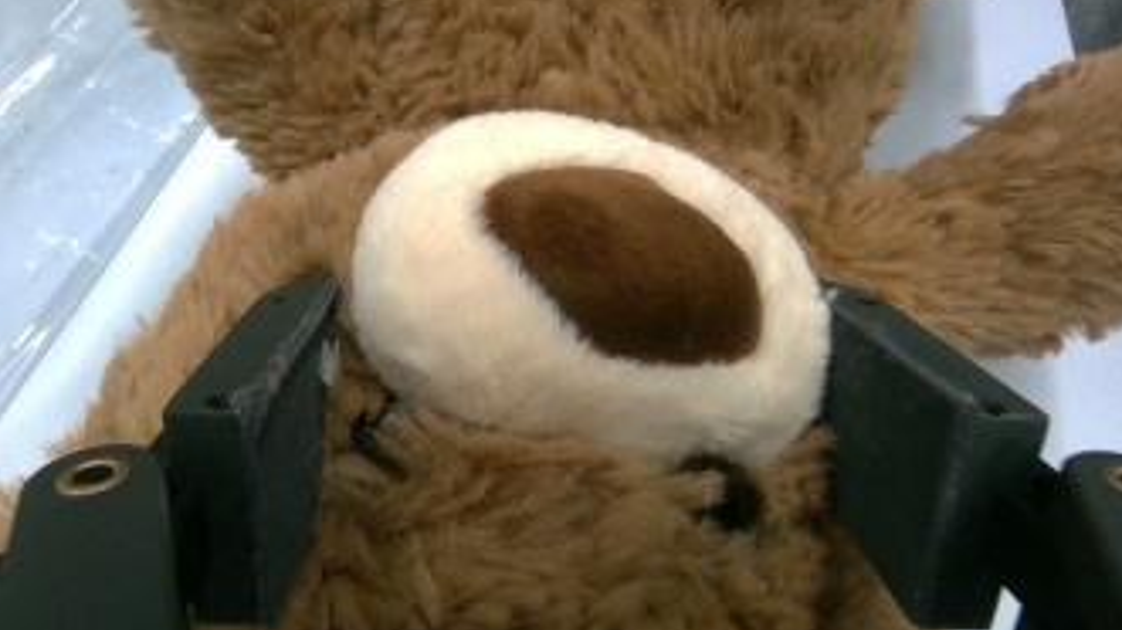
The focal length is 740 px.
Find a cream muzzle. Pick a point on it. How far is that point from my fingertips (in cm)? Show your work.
Where the fingertips would meet: at (561, 326), depth ≈ 11.4 cm
Cream muzzle: at (584, 286), depth ≈ 8.6 cm
Ahead = object depth - fingertip depth = 8.6 - 11.4 = -2.8 cm
Right of the fingertips ≈ 0.0 cm
Down from the fingertips ≈ -0.7 cm
Distance = √(ahead² + right² + down²) = √((-2.8)² + 0.0² + (-0.7)²) = 2.9 cm
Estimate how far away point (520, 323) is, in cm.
8.5
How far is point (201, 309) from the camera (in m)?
0.101
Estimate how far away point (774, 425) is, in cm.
8.7
